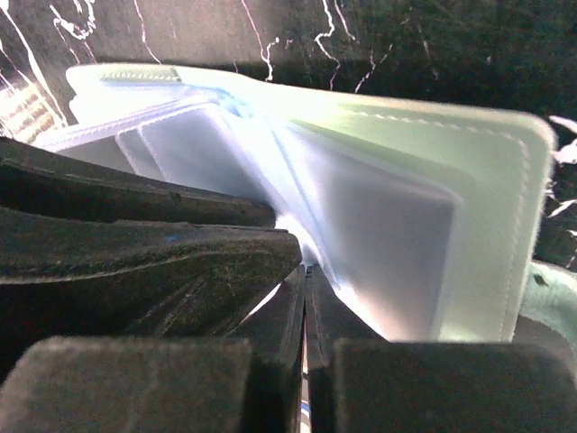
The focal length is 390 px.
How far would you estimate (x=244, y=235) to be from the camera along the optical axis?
10.4 cm

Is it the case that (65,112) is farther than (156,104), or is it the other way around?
(65,112)

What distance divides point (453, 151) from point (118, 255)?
0.069 metres

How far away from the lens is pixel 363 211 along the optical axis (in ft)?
0.345

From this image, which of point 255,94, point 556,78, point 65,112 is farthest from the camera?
point 65,112

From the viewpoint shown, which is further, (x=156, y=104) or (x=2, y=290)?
(x=156, y=104)

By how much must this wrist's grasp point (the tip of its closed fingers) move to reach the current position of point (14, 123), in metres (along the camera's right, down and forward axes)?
(-0.184, -0.081, 0.114)

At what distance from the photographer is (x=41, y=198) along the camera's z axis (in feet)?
0.287

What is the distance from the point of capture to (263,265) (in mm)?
114

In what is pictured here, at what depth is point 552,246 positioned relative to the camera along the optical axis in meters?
0.082

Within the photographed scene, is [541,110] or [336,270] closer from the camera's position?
[541,110]

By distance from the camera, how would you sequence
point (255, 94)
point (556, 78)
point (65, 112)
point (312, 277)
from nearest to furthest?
point (556, 78) < point (255, 94) < point (312, 277) < point (65, 112)

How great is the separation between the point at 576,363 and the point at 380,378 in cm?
10.1

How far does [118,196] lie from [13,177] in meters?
0.022

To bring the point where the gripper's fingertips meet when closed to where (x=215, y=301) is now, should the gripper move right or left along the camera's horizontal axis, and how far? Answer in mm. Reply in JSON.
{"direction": "left", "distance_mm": 26}

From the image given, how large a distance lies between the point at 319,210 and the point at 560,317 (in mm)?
69

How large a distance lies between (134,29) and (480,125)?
0.103m

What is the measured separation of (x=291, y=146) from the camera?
107mm

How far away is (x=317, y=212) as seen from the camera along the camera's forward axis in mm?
118

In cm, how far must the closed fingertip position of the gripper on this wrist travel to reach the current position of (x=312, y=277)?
2.2

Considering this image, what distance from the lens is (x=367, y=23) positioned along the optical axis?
75mm

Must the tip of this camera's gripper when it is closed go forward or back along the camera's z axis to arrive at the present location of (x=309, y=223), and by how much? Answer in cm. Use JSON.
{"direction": "back", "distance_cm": 2.6}

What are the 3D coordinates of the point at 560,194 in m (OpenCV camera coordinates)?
(0.053, -0.004, 0.073)

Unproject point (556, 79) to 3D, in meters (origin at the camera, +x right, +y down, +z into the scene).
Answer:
(0.044, -0.022, 0.061)

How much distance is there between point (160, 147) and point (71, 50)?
0.055 m

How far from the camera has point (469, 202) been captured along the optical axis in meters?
0.084

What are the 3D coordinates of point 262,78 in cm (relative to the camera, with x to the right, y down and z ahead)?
(-0.6, -3.6, 10.1)
